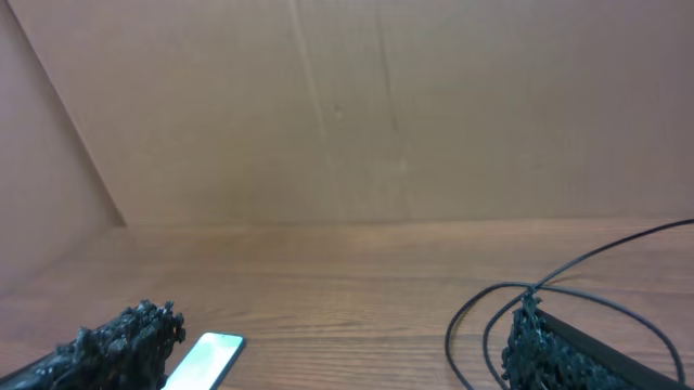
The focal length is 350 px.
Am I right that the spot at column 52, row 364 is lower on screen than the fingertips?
yes
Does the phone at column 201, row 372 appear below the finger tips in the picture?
yes
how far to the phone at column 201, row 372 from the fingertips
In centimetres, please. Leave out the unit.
44.3
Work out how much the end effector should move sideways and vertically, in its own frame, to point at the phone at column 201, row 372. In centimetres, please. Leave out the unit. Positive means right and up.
[-18.5, -32.4]
